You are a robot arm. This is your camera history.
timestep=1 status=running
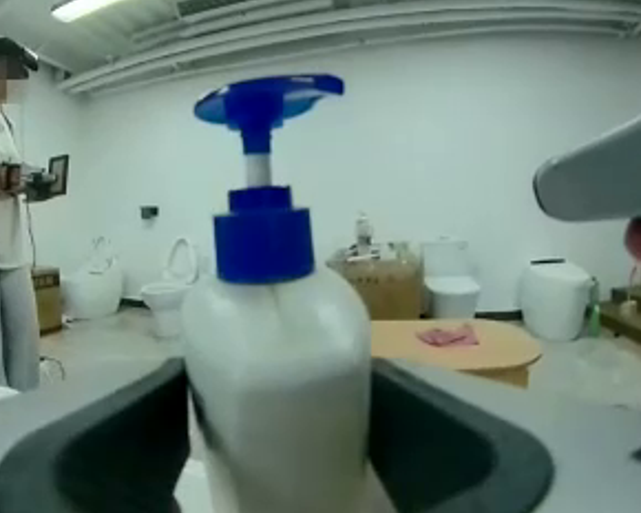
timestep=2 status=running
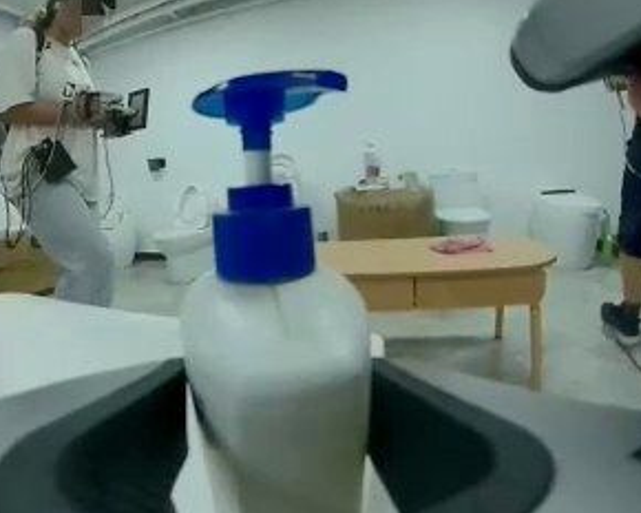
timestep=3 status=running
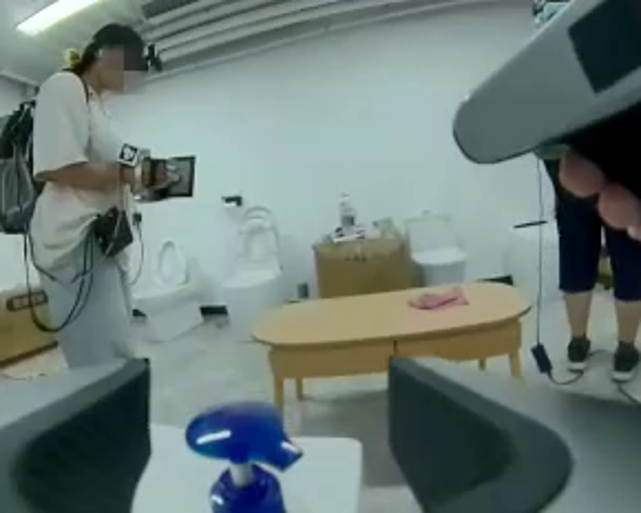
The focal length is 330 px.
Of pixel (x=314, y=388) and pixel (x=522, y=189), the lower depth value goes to pixel (x=314, y=388).
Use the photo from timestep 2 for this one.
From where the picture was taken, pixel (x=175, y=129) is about 2.87m away.
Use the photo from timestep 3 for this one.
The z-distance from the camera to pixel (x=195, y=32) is 2.24m.
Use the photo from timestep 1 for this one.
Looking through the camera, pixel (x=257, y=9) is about 2.15m away.
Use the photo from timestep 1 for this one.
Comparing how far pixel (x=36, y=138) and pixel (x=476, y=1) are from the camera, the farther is pixel (x=36, y=138).
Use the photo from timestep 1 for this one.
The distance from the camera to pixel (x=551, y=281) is 2.07m.
